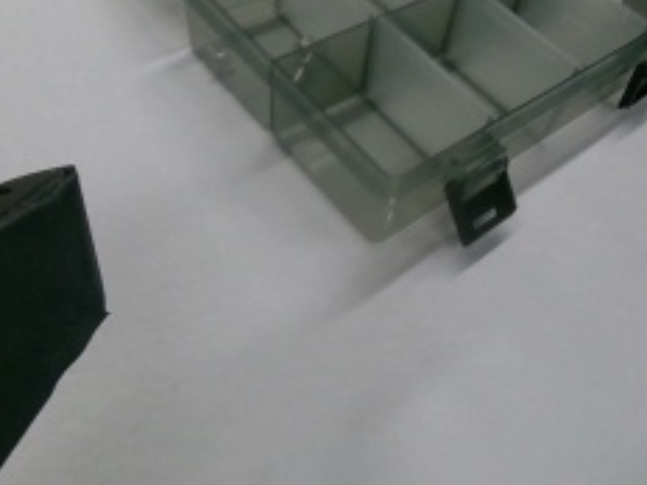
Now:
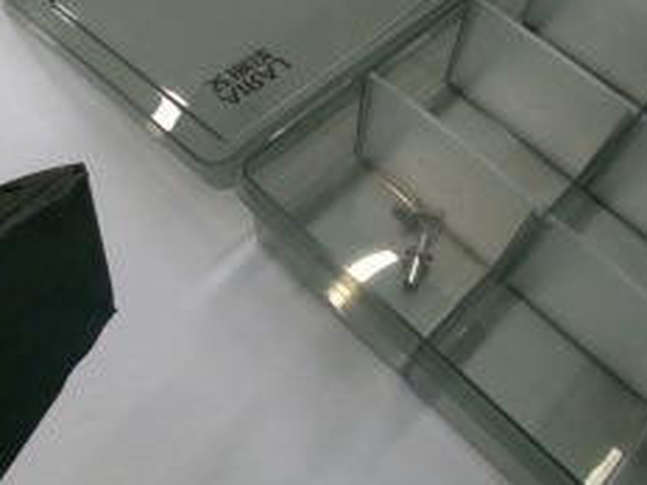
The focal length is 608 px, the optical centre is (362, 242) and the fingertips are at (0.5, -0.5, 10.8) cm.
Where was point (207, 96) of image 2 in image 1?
out of view
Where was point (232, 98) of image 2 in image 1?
out of view
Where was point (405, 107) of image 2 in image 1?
out of view
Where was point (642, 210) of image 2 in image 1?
[486, 75]
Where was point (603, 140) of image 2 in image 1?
out of view
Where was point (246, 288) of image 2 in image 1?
[176, 73]
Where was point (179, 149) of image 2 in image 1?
out of view
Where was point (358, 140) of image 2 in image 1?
[277, 1]
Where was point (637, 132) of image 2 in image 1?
[472, 3]
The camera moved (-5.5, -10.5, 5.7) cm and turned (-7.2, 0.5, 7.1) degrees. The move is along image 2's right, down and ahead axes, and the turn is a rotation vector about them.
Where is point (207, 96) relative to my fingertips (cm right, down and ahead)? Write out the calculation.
Same point in image 1: out of view, so can't triangulate
Estimated depth ~ 19.3 cm
Right of the camera = (x - centre x) * depth / focal length = (207 - 362) * 19.3 / 608 = -4.9 cm
Down from the camera = (y - centre y) * depth / focal length = (96 - 242) * 19.3 / 608 = -4.6 cm
From the fingertips = (right, down, depth) - fingertips = (-4.9, -4.6, 19.3) - (0.5, -0.5, 10.8) = (-5.4, -4.1, 8.5) cm
Between the fingers? no
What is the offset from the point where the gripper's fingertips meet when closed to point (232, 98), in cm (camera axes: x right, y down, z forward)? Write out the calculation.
Same point in image 1: out of view, so can't triangulate
Estimated depth ~ 19.2 cm
Right of the camera = (x - centre x) * depth / focal length = (232 - 362) * 19.2 / 608 = -4.1 cm
Down from the camera = (y - centre y) * depth / focal length = (98 - 242) * 19.2 / 608 = -4.5 cm
From the fingertips = (right, down, depth) - fingertips = (-4.1, -4.5, 19.2) - (0.5, -0.5, 10.8) = (-4.6, -4.0, 8.4) cm
Between the fingers? no
